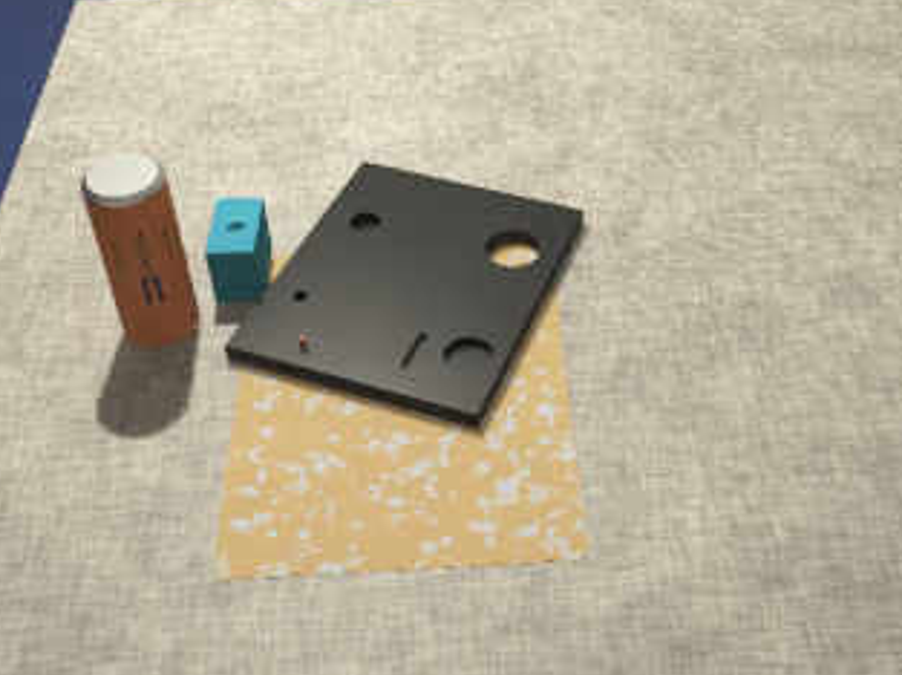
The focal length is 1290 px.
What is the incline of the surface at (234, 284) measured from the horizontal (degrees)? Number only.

90

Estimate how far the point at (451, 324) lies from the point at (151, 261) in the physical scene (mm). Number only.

203

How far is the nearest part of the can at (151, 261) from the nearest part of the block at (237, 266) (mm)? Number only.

14

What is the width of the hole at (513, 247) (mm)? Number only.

41

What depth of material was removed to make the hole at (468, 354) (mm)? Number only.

7

